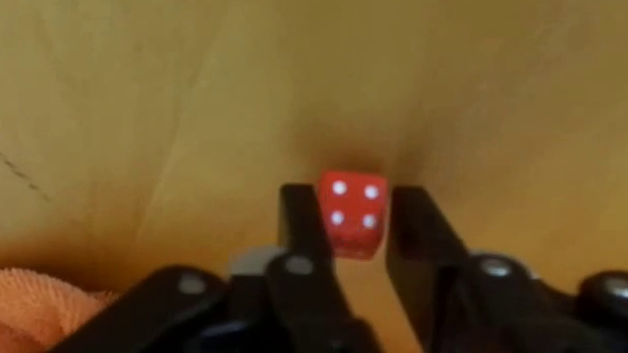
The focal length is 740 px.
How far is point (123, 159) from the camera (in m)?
0.185
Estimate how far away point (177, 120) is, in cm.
17.2
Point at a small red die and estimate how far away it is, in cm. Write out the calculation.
Position in the image: (353, 213)
Endpoints: (346, 258), (355, 172)
Span in the image = sqrt((355 - 346)**2 + (258 - 172)**2) = 86 px
Real span ~ 1.9 cm
Depth = focal length * real span / span in the image = 740 * 1.9 / 86 = 16.3 cm
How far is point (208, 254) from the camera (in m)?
0.208
